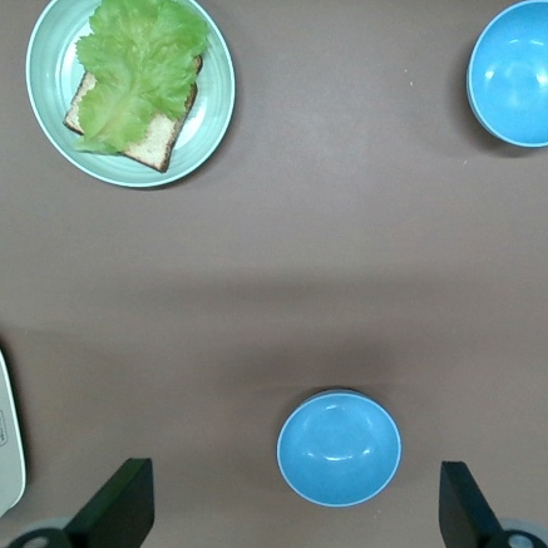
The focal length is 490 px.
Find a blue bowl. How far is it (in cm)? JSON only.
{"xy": [536, 69], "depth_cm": 50.9}
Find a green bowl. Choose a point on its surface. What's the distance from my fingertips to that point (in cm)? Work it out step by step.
Where the fingertips would meet: pixel (299, 471), depth ~ 16.4 cm
Green bowl: pixel (54, 72), depth ~ 48.3 cm
Ahead = object depth - fingertip depth = 48.3 - 16.4 = 31.9 cm
Right of the fingertips ~ -26.6 cm
Down from the fingertips ~ -27.9 cm
Total distance = sqrt(ahead**2 + right**2 + down**2) = sqrt(31.9**2 + (-26.6)**2 + (-27.9)**2) = 50.0 cm
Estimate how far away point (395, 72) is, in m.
0.51
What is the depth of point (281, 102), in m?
0.51
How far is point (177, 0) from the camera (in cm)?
47.1
